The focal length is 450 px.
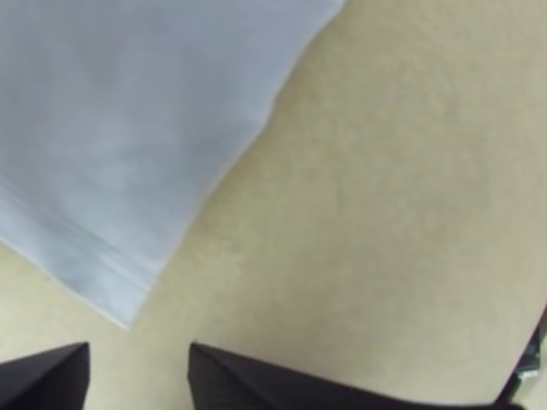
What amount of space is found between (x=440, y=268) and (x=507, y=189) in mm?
69

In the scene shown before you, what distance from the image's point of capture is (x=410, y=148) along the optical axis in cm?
19.9

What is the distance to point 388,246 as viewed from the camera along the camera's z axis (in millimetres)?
194

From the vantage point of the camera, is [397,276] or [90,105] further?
[397,276]

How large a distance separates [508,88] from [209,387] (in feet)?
0.783

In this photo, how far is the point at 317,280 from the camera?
0.588ft

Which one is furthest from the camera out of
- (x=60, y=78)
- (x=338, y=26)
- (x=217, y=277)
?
(x=338, y=26)

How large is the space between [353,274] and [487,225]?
93 millimetres

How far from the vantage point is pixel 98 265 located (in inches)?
5.69

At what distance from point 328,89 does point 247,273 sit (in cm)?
8.1

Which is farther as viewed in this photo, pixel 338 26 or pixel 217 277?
pixel 338 26

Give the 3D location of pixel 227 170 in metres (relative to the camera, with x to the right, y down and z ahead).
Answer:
(-0.016, -0.012, 0.163)

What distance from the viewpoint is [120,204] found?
14.8 centimetres

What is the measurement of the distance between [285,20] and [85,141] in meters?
0.093

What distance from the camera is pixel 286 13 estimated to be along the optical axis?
0.174 m

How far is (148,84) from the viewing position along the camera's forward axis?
0.496ft

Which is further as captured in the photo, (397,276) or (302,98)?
(397,276)

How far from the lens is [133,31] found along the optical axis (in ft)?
0.488

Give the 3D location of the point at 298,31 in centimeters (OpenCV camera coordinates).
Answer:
(1.3, -7.0, 17.6)

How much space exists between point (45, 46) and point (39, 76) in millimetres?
11

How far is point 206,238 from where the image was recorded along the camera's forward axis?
160 mm

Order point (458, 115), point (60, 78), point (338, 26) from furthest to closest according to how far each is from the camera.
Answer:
1. point (458, 115)
2. point (338, 26)
3. point (60, 78)

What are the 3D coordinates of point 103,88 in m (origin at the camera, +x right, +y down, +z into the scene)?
(-0.057, -0.041, 0.145)
